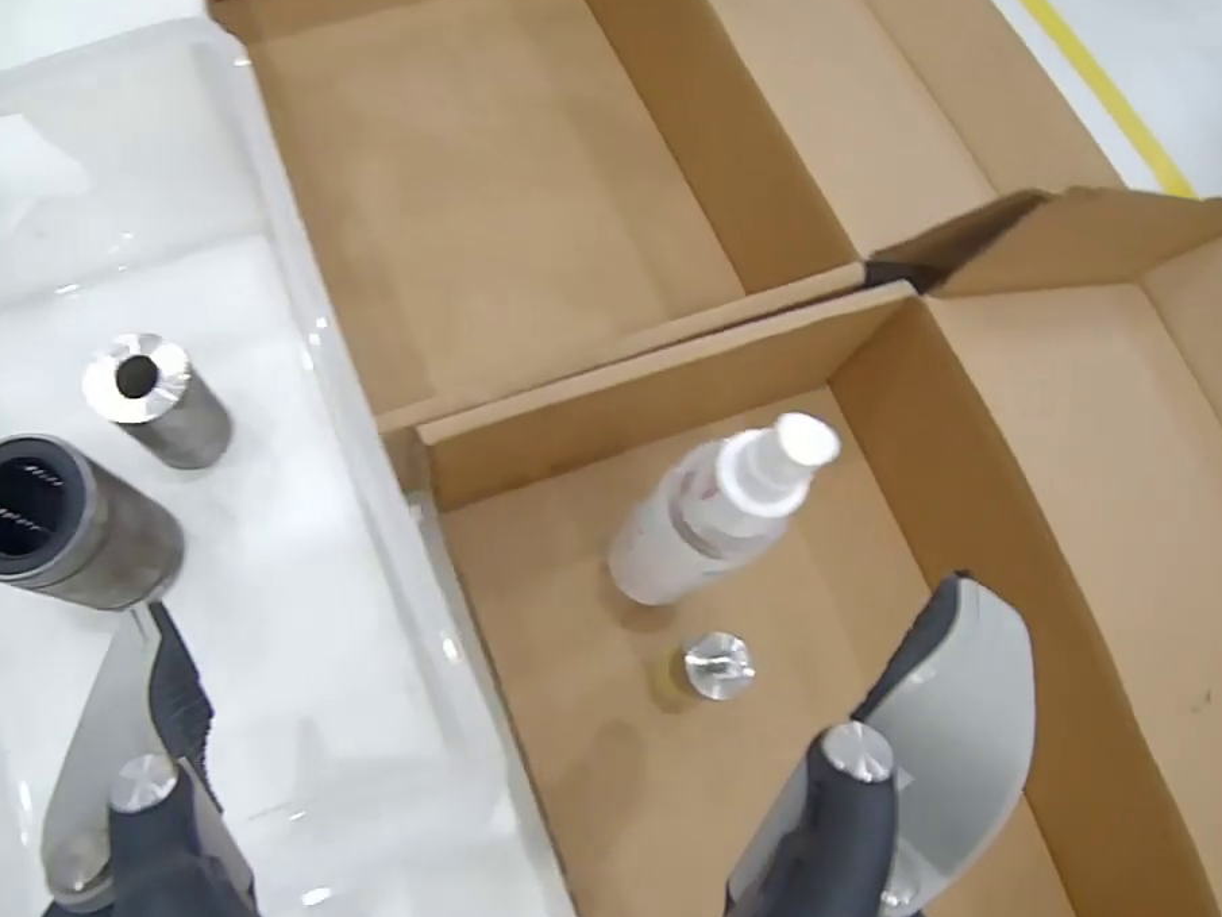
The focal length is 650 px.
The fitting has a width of 2.8 centimeters.
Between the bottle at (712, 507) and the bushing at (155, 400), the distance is 20.5 centimeters.
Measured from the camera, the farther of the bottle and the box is the box.
